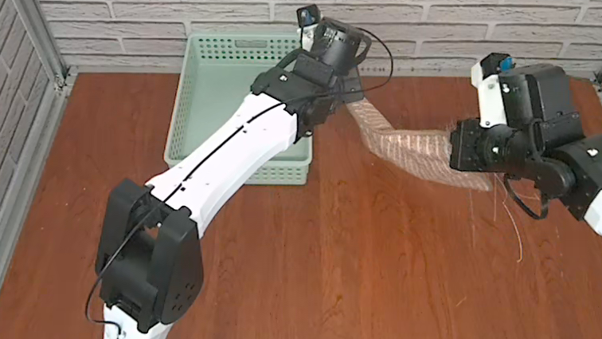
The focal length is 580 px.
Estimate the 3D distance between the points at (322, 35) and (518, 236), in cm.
54.0
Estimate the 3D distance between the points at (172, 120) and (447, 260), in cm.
53.9
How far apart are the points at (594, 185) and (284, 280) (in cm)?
54.9
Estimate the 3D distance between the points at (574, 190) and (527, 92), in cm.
11.2
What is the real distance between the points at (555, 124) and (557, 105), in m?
0.020
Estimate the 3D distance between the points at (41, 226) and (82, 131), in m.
0.215
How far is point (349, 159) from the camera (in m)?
1.095
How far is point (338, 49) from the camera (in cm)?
70.3
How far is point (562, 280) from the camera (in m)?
0.940
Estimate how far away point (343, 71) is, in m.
0.729
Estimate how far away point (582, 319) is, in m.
0.912
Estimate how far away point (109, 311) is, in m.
0.582
